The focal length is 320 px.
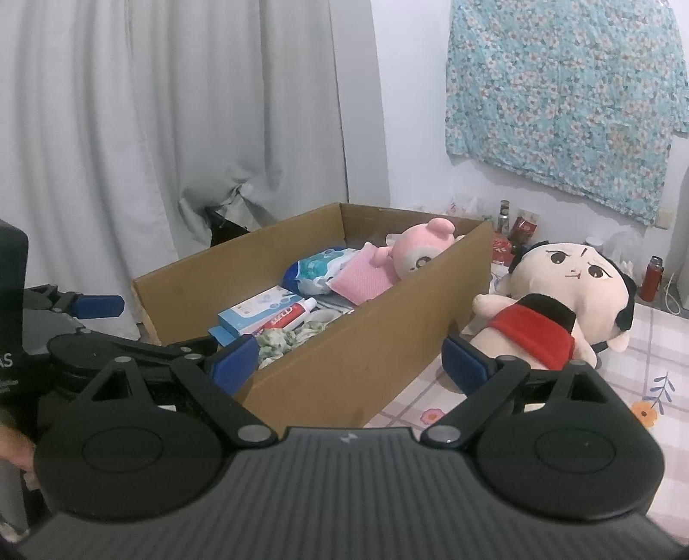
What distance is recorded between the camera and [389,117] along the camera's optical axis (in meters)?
1.404

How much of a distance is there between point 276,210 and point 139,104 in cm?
94.8

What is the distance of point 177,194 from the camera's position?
150.7cm

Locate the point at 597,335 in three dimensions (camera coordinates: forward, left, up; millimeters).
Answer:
(226, -222, -51)

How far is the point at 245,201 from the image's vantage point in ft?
5.605

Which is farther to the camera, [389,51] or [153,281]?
[389,51]

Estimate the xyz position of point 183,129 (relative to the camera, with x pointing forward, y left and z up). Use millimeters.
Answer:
(1349, 864, 761)

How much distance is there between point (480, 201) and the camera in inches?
68.71

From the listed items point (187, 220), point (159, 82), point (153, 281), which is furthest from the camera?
point (187, 220)

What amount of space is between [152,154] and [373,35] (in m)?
1.242

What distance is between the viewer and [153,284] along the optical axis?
0.977 feet

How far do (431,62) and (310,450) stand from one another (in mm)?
1960

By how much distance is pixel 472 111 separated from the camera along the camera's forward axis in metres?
1.533

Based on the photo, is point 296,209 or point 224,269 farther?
point 296,209

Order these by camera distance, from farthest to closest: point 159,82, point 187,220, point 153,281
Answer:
point 187,220 > point 159,82 > point 153,281

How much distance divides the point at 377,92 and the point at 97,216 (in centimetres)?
142.4

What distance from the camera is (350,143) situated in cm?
162.0

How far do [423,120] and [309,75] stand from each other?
67.2 centimetres

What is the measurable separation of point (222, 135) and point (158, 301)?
4.914ft

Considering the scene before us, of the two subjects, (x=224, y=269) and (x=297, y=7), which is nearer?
(x=224, y=269)

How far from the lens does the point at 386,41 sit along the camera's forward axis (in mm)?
1277

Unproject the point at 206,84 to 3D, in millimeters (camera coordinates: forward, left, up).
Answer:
(1320, 755, 1008)

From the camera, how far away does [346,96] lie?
152.2cm
